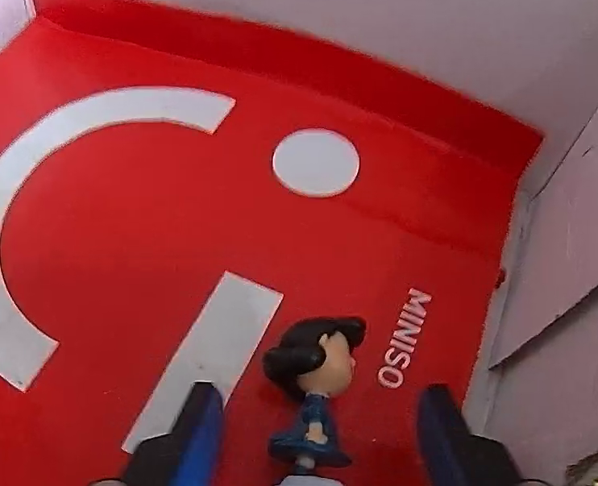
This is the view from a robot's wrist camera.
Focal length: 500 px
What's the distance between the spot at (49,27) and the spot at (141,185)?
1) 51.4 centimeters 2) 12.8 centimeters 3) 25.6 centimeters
2) 12.8 centimeters
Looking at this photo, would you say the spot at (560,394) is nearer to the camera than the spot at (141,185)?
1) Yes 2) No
1) Yes
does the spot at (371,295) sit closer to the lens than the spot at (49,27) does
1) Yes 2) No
1) Yes
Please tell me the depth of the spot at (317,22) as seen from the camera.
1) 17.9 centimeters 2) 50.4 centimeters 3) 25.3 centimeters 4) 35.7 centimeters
1) 17.9 centimeters
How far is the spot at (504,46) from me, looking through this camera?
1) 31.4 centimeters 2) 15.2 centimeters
2) 15.2 centimeters
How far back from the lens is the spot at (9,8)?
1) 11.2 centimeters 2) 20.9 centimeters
2) 20.9 centimeters
